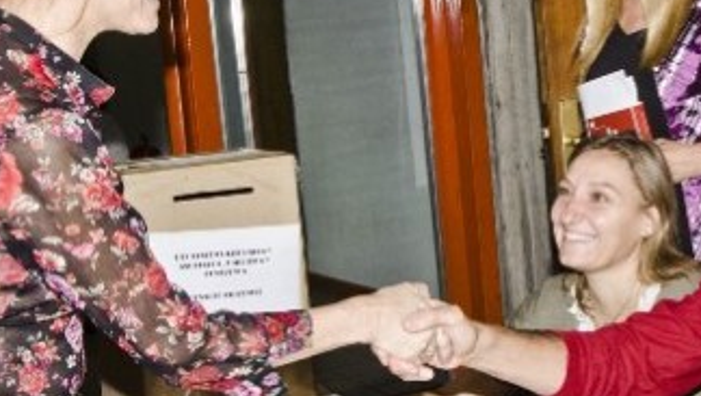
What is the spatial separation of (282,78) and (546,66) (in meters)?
2.42

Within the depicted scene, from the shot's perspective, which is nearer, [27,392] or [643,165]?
[27,392]

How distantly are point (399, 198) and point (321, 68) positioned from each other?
2.66 feet

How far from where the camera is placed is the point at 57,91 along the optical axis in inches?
73.9

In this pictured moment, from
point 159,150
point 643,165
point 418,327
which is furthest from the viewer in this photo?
point 159,150

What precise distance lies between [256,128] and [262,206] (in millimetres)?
2773

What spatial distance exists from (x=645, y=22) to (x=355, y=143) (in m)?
3.72

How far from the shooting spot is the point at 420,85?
5752mm

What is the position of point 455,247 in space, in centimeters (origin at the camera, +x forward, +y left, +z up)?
(560, -42, -20)

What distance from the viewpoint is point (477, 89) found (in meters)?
5.48

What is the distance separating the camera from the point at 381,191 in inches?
276

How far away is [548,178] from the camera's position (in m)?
5.30

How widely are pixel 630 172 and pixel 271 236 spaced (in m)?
0.73

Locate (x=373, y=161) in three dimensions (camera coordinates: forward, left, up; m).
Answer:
(7.04, -0.11, 0.18)

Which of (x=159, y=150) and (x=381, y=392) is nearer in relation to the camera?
(x=381, y=392)

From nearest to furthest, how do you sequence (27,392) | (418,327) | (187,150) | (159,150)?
(27,392), (418,327), (187,150), (159,150)

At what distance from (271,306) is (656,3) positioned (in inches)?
50.9

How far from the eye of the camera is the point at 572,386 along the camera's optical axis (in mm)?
2370

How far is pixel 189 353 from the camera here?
1946 mm

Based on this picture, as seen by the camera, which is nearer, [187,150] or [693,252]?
[693,252]

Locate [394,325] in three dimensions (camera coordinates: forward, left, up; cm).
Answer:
(234, -7, -21)

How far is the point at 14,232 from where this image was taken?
1.78 meters

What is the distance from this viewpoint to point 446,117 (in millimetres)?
5517
